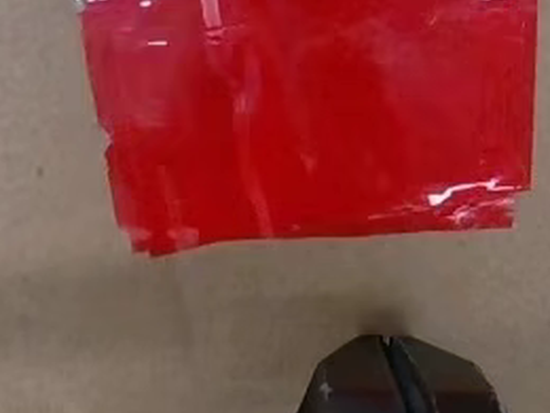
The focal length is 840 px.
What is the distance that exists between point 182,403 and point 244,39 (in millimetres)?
41

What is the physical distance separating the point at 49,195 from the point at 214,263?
18 mm

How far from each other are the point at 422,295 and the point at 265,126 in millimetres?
25

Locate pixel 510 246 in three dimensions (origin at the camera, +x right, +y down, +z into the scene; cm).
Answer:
(2.5, 0.4, 8.6)

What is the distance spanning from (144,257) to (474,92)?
37mm

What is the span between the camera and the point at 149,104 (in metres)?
0.080

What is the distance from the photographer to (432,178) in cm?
8.1

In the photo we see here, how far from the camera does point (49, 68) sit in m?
0.081

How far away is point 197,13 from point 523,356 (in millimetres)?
51

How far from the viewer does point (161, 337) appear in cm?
9.1

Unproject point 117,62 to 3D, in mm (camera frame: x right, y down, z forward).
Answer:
(-14, -13, 80)

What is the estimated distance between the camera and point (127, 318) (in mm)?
91

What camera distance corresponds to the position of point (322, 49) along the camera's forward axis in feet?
0.249

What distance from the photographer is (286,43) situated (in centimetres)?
7.6

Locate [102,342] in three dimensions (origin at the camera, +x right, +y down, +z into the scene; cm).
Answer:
(-1.9, 1.5, 9.2)

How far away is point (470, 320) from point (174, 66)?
0.041 meters

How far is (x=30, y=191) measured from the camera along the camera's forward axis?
0.086m

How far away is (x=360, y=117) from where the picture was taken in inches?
3.07
